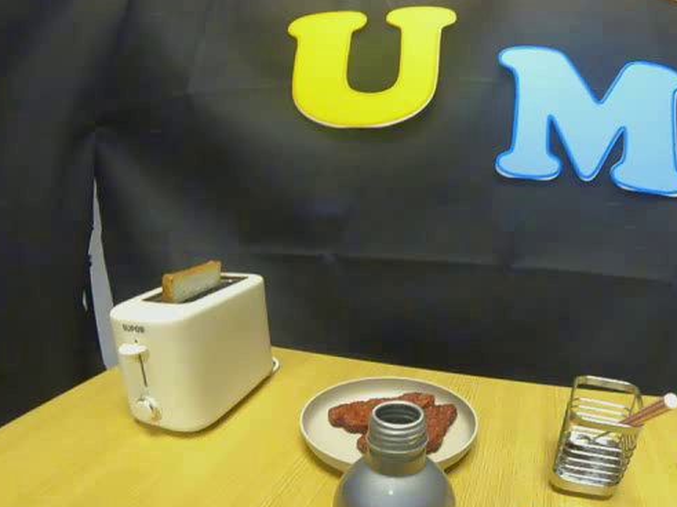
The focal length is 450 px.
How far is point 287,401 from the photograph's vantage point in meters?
0.528

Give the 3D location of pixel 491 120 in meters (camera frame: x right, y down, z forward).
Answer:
(0.238, -0.264, 0.694)

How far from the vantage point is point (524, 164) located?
67.6cm

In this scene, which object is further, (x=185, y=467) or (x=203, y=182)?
(x=203, y=182)

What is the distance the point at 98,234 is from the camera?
1.058 metres

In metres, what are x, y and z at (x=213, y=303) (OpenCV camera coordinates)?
(-0.146, 0.061, 0.509)

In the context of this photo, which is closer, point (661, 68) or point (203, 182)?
point (661, 68)

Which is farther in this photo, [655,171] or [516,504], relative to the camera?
[655,171]

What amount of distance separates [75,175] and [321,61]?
2.152ft

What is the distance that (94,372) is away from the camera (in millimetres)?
1053

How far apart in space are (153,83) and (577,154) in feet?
2.994

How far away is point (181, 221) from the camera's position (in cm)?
94.2

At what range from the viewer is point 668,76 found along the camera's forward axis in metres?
0.568

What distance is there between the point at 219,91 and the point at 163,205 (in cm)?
30.6

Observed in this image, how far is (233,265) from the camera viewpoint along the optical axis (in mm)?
895

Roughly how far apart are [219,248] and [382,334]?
38.7cm

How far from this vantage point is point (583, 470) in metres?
0.316

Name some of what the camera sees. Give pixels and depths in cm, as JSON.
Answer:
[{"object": "light wooden table", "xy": [101, 496], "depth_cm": 34.6}, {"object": "black cloth wall", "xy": [486, 248], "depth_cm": 70.3}]
